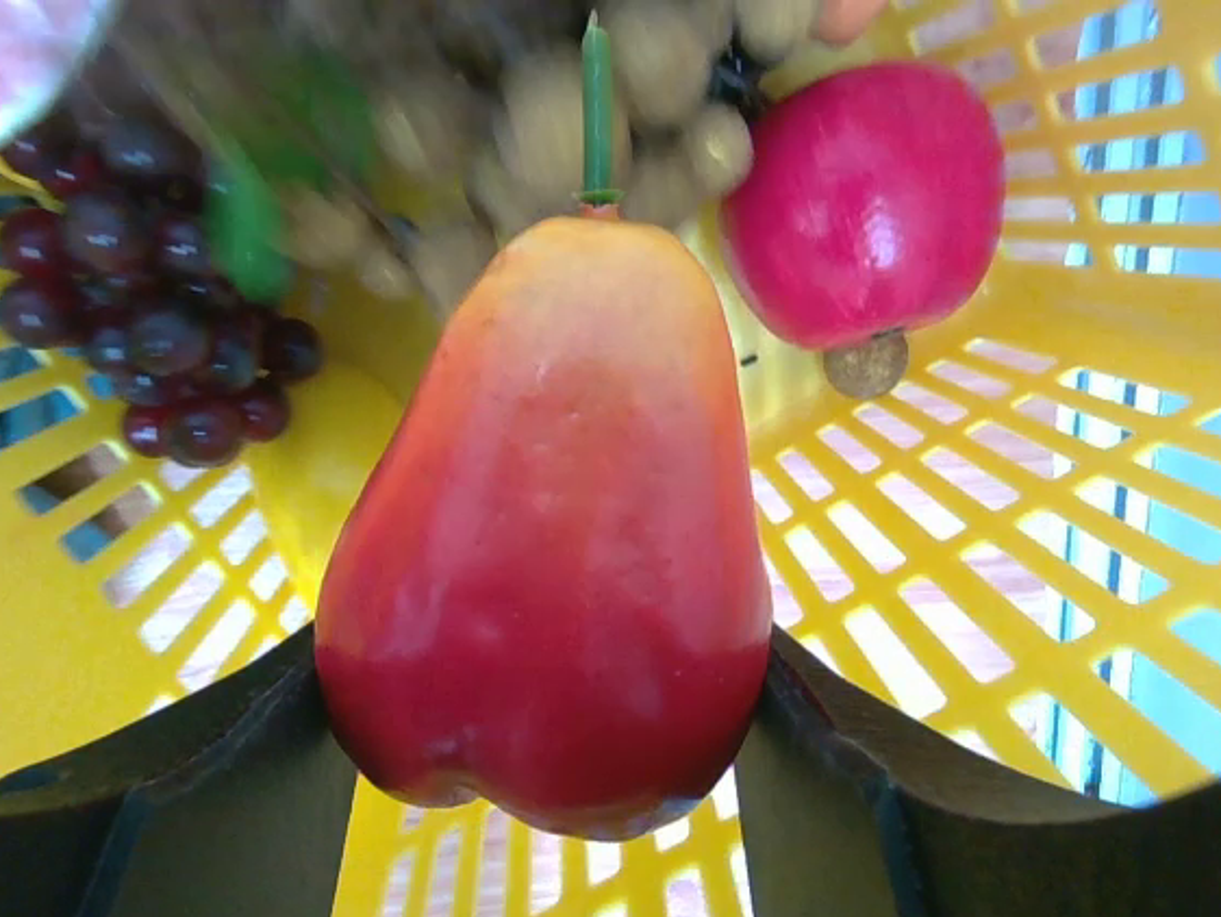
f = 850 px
| the round red fruit located at (863, 196) aperture needed | 0.08 m |
| the red-and-orange pear-shaped toy fruit located at (550, 522) camera range | 0.10 m |
| depth at the round red fruit located at (863, 196) | 0.22 m |
